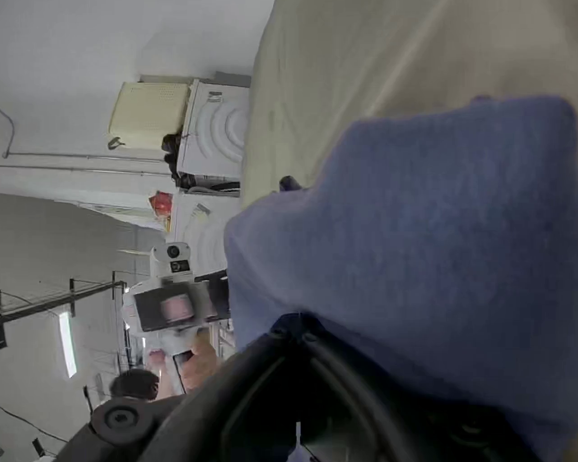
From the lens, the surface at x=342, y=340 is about 8.5 cm away.
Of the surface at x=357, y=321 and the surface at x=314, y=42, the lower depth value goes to the surface at x=357, y=321.
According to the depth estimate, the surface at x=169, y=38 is 98.1 cm from the camera.
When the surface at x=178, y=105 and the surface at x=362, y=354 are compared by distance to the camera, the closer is the surface at x=362, y=354.
